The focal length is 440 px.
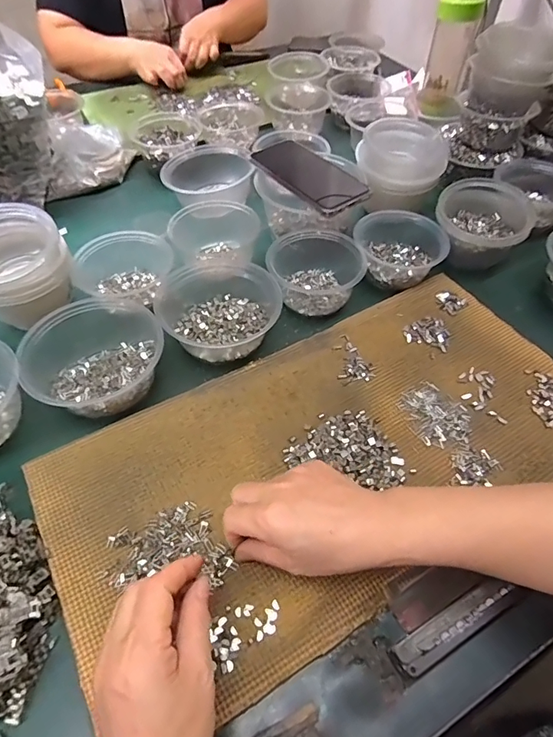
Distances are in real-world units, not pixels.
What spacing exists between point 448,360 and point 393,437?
0.124 meters

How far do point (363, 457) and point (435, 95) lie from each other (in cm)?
73.5

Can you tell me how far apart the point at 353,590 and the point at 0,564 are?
27.2 centimetres

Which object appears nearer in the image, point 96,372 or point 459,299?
point 96,372

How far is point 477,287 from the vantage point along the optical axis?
630 millimetres

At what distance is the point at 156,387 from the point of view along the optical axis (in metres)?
0.478

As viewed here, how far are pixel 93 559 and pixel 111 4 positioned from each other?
3.539 ft

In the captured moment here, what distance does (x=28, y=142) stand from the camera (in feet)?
2.001

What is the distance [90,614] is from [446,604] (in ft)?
0.885

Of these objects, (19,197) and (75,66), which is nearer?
(19,197)

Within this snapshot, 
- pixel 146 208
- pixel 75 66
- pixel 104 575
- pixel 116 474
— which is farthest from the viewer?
pixel 75 66

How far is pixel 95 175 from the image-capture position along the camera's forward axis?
0.693m

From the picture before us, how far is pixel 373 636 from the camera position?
327 mm

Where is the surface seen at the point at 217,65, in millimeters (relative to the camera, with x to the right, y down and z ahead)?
(-124, -637, 943)

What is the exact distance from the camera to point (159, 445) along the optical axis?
1.381 feet

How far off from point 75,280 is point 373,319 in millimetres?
346

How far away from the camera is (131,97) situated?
0.873m

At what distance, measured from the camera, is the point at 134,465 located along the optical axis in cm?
40.8

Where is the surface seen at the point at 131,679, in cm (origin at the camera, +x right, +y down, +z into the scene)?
(-7.8, 16.7, 23.3)

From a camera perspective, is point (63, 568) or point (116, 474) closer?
point (63, 568)

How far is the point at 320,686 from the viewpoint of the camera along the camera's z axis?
0.307 meters

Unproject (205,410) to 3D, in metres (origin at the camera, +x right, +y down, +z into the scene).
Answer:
(-0.072, 0.043, 0.447)

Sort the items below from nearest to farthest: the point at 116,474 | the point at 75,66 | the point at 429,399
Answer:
the point at 116,474 → the point at 429,399 → the point at 75,66
